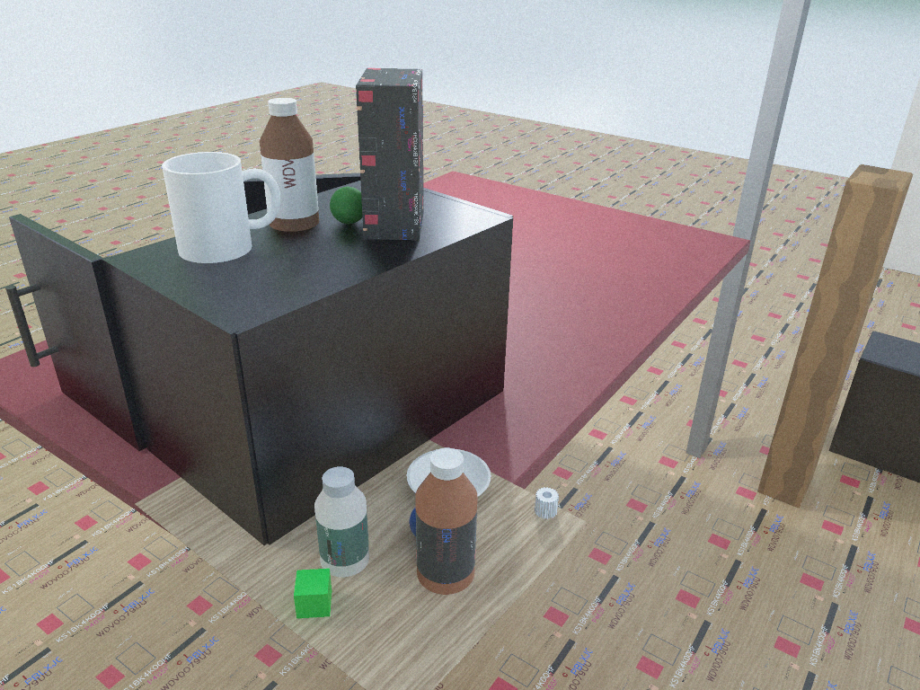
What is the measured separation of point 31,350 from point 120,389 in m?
0.15

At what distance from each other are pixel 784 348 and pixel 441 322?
2236 mm

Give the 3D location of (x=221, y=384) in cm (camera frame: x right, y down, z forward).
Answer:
(-22.3, 3.7, 70.1)

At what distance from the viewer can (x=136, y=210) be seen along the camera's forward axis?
384.5 centimetres

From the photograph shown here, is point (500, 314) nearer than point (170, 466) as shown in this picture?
No

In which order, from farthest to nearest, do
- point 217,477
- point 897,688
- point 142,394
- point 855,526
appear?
point 855,526, point 897,688, point 142,394, point 217,477

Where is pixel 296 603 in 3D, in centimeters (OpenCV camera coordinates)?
(-15.1, 23.8, 69.0)

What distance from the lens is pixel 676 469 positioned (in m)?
2.14

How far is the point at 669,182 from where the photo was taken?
14.394 ft

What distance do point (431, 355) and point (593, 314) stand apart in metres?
0.44

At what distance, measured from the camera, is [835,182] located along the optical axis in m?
4.44

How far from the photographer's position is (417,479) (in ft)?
2.82

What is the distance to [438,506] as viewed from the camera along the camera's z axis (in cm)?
67.8

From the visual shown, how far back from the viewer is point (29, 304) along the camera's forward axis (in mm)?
2944

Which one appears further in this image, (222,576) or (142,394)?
(222,576)

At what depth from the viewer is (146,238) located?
353.3cm

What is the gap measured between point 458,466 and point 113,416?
488mm
